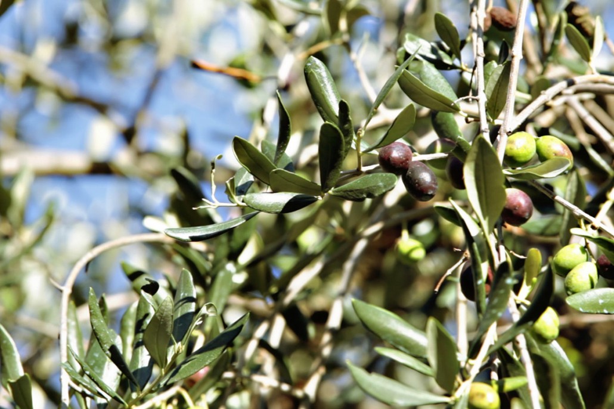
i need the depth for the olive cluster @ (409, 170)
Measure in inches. About 19.7 inches from the camera.
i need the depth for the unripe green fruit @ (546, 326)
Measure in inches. Depth: 18.7 inches.
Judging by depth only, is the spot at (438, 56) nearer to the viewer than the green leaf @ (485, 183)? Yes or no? no
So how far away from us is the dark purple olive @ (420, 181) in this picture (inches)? Its depth is about 19.5 inches.
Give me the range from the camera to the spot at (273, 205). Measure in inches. It's 19.1 inches away.
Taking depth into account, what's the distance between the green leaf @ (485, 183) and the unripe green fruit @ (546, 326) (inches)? approx 3.1 inches
